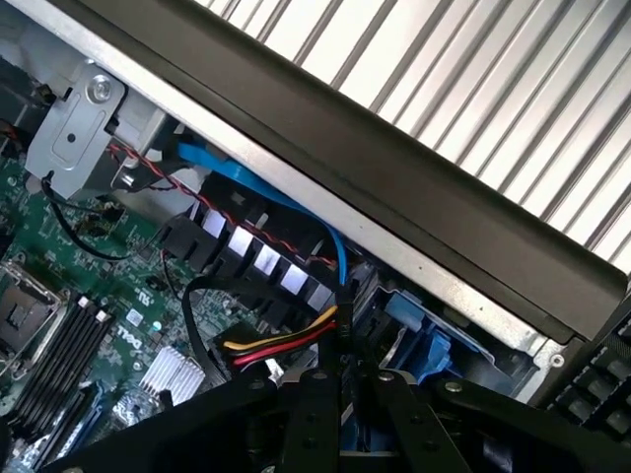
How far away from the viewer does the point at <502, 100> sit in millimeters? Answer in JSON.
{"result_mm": 318}
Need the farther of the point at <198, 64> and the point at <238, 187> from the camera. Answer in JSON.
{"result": "point at <238, 187>"}
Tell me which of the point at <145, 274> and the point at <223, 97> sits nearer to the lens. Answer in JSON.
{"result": "point at <223, 97>"}
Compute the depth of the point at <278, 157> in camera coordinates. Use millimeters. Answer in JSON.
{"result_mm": 164}
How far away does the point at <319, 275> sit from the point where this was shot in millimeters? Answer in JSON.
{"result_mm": 230}
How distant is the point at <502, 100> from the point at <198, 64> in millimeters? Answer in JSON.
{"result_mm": 258}
